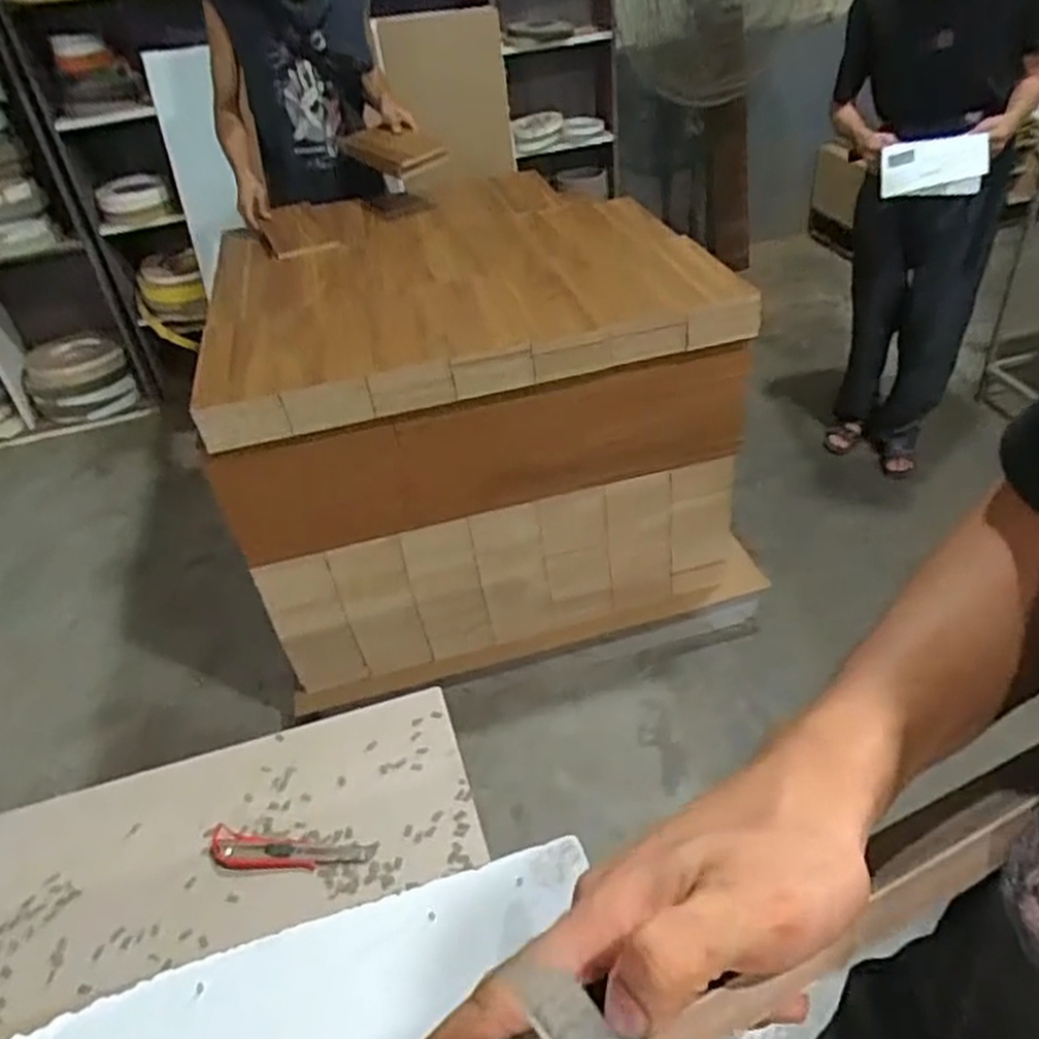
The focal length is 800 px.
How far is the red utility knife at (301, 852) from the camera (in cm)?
91.6
